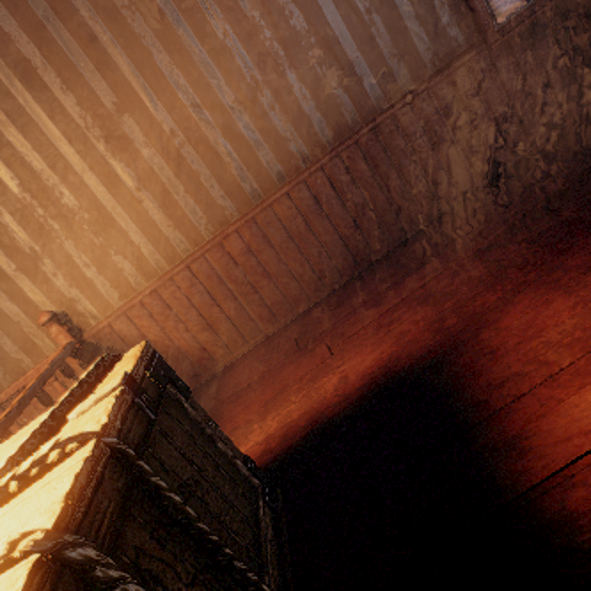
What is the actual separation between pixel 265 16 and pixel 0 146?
6.54ft

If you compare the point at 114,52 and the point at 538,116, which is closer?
the point at 114,52

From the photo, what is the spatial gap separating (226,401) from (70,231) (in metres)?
1.71

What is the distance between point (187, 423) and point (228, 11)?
3.12 meters

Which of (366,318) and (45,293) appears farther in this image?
(45,293)

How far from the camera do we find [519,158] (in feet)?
14.9

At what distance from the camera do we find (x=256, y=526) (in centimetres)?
200

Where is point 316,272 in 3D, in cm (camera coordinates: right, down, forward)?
(18, -15, 458)

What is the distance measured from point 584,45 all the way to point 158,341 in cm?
369

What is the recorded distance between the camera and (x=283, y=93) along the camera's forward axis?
14.2 feet

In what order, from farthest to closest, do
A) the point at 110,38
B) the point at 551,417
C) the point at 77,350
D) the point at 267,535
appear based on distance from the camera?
the point at 77,350 > the point at 110,38 > the point at 267,535 > the point at 551,417

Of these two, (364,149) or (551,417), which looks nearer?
(551,417)

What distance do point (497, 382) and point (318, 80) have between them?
9.47 ft

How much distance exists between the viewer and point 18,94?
420 centimetres

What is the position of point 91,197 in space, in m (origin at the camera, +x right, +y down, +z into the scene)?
(-1.45, -0.65, 4.36)

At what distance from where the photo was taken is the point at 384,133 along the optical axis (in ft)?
14.5

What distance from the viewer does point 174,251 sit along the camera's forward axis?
4.49m

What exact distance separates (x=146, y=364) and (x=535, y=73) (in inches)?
148

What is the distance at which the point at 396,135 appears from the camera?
174 inches

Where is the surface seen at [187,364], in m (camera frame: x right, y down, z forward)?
(-0.87, 0.58, 4.65)

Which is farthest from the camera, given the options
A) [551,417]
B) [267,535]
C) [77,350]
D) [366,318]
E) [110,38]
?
[77,350]

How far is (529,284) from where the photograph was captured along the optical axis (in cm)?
270

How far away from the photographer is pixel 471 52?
4.34 m
